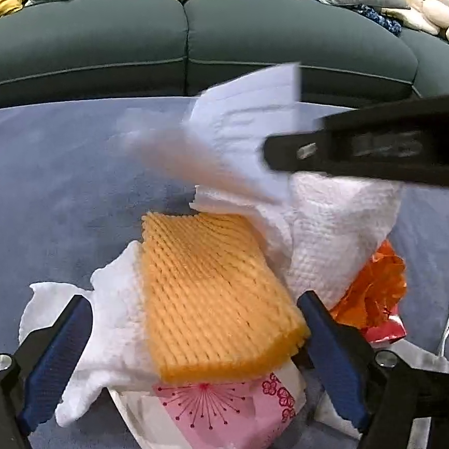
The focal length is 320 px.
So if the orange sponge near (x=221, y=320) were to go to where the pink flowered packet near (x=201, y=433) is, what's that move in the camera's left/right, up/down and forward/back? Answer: left by 0.3 inches, down by 2.2 inches, forward by 0.0 inches
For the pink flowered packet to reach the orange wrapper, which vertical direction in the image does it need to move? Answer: up
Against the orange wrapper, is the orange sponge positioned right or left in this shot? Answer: left
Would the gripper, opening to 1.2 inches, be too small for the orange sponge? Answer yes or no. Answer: yes
